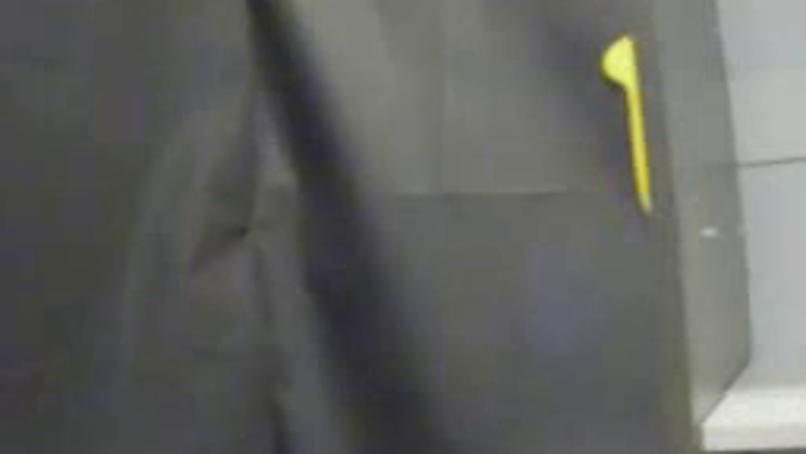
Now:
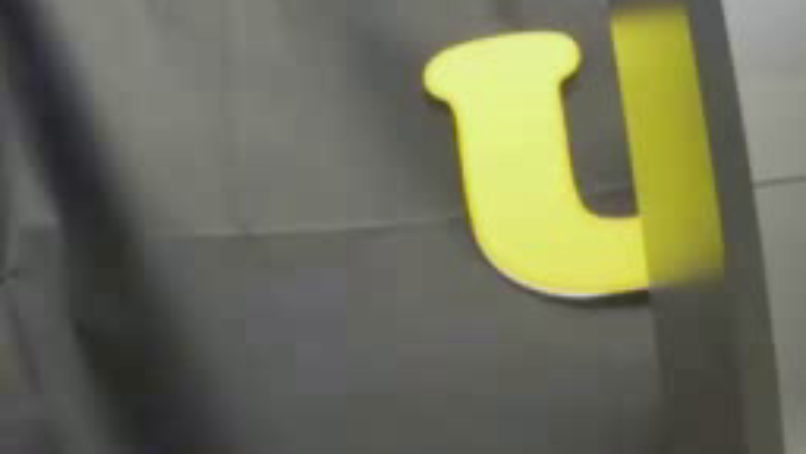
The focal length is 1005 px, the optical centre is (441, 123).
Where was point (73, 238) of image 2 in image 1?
[308, 196]
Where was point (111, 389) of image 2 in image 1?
[332, 322]
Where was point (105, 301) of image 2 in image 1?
[332, 249]
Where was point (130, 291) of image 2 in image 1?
[353, 241]
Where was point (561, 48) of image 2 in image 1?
hidden
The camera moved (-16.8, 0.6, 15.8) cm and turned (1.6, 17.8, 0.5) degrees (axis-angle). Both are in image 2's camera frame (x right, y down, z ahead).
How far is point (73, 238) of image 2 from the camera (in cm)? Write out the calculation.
In image 1: (308, 196)
Lens distortion: too large to triangulate
Depth by eye ≈ 105.6 cm
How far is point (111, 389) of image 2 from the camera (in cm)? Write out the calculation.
In image 1: (332, 322)
Lens distortion: too large to triangulate
Depth by eye ≈ 101.5 cm
